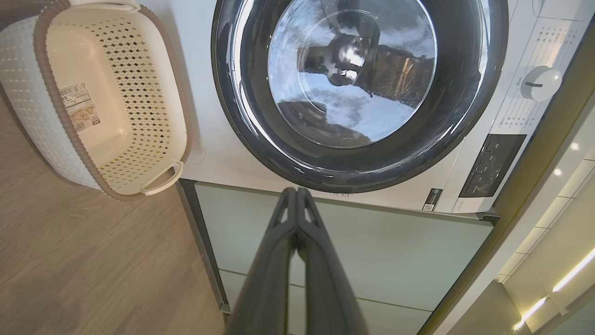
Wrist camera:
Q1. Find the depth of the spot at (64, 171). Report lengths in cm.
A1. 34.1 cm.

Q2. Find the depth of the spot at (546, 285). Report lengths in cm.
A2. 106.2 cm.

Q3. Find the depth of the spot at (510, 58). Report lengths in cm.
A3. 36.7 cm.

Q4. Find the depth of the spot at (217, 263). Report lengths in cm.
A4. 87.7 cm.

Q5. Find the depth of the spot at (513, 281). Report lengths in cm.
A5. 124.4 cm.

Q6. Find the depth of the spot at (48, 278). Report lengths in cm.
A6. 38.9 cm.

